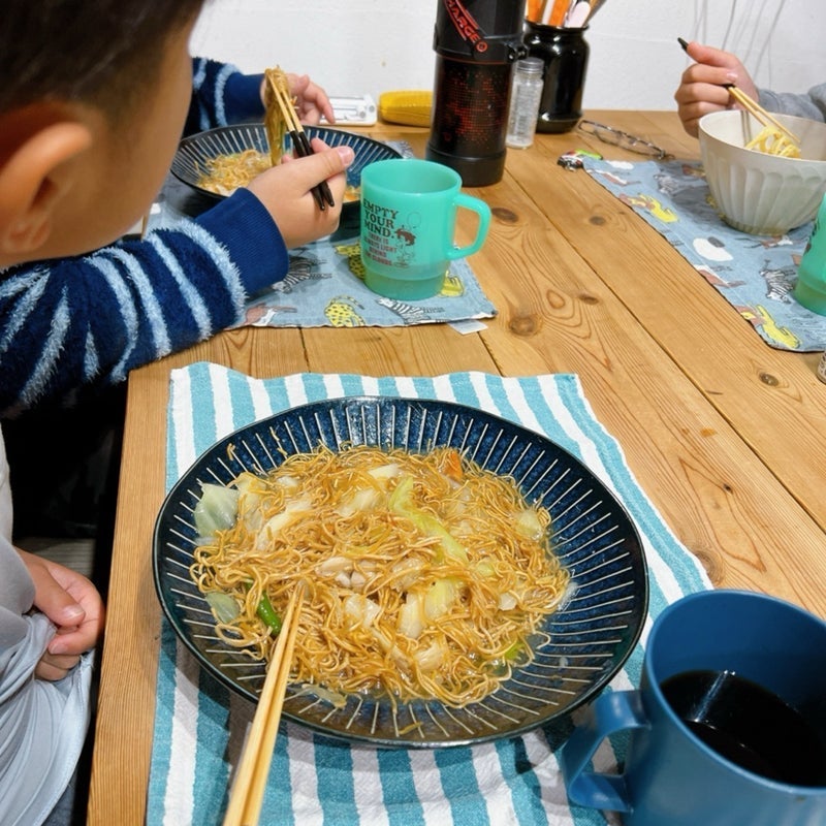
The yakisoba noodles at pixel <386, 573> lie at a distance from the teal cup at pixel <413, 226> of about 30.9 centimeters.
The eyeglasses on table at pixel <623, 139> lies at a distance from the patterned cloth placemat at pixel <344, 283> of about 44.6 centimeters.
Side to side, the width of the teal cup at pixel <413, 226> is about 10.1 centimeters.
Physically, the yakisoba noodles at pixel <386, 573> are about 19.5 centimeters in length.
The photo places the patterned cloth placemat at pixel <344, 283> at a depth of 92.4 centimeters.
